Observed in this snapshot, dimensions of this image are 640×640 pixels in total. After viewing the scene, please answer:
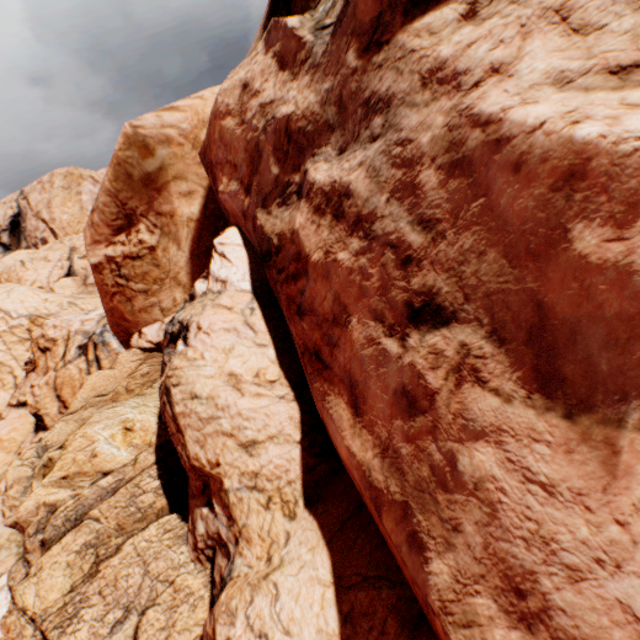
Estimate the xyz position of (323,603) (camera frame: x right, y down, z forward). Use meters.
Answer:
(0.02, 1.87, 2.48)

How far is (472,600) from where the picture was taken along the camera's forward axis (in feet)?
5.01

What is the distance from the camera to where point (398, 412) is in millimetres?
2096

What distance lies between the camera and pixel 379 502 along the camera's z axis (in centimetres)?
212

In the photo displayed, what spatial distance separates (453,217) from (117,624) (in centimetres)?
436

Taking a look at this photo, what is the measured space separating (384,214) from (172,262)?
14.1 ft

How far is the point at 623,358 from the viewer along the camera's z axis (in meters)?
1.25

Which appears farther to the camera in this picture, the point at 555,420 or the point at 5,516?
the point at 5,516

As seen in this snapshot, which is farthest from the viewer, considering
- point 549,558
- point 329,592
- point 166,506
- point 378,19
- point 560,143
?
point 166,506

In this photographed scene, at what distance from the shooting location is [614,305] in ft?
4.22

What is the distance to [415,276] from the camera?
209 cm

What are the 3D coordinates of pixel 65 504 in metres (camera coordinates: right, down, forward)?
(-2.68, 1.95, 4.12)

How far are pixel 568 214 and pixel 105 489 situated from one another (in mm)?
4733

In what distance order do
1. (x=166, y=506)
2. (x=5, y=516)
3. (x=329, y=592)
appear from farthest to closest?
(x=5, y=516) → (x=166, y=506) → (x=329, y=592)

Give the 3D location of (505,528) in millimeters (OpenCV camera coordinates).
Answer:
(735, 827, 1487)

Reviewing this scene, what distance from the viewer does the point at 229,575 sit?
9.69ft

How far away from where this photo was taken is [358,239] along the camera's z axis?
2.48m

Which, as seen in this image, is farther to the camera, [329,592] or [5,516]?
[5,516]

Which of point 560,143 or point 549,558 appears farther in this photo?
point 560,143

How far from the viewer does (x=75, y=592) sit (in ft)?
12.0

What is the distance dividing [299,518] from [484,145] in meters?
2.72

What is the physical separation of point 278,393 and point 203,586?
1897 mm

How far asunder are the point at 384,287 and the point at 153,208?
4.75m
